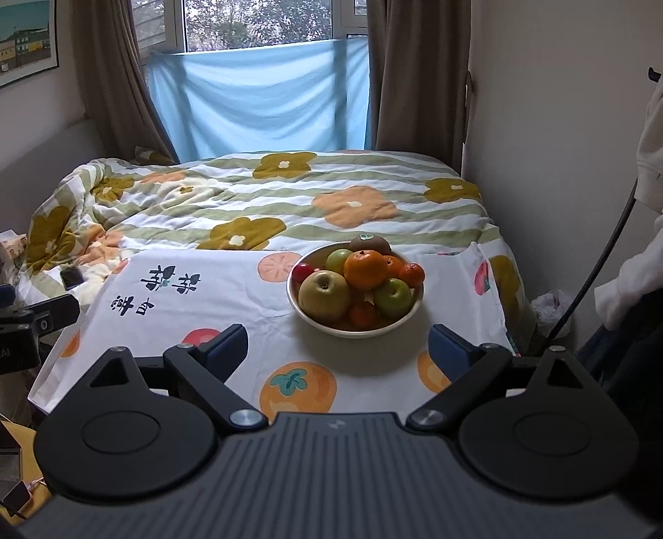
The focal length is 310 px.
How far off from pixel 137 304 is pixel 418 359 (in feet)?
1.504

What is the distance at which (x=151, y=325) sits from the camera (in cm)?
41.7

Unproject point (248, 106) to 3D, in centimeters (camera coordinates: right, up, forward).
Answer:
(-48.9, 83.2, 155.6)

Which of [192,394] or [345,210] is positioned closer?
[192,394]

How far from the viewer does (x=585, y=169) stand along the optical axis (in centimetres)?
62.2

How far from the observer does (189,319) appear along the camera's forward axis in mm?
432

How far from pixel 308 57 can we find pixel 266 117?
1.357 feet

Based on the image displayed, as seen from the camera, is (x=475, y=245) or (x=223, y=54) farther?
(x=223, y=54)

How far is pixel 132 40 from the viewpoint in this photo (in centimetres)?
111.9

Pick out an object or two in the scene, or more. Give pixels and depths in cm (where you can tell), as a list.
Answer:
- kiwi [369,244]
- yellow apple [323,297]: 39.3 cm
- white fruit-print cloth [232,303]: 46.2 cm
- cream bowl [406,319]: 38.7 cm
- green apple [393,297]: 40.0 cm

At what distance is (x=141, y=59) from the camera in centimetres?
128.0

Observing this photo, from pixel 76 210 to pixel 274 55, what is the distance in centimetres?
123.8

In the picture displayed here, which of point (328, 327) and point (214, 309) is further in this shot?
point (214, 309)

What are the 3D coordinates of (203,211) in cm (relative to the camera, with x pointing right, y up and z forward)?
(-48.9, 15.9, 107.3)

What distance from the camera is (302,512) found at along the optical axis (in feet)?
0.111

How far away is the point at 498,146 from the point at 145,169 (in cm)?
168.6

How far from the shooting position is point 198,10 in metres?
1.188

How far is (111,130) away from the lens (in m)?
1.419
